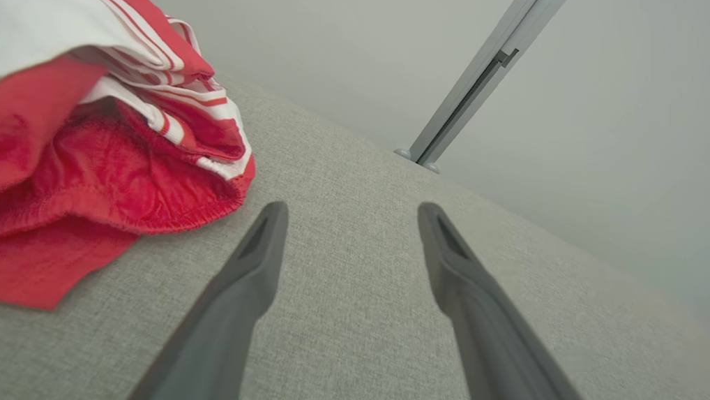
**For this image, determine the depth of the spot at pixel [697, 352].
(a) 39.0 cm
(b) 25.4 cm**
a

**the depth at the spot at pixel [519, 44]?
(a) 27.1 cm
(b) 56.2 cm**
b

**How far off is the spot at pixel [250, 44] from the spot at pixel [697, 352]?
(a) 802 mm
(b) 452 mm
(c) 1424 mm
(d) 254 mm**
a

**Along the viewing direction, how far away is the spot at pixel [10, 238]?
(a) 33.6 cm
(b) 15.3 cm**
b

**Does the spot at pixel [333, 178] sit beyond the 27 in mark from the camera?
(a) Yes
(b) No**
b

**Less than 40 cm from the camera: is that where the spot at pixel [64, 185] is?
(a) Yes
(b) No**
a

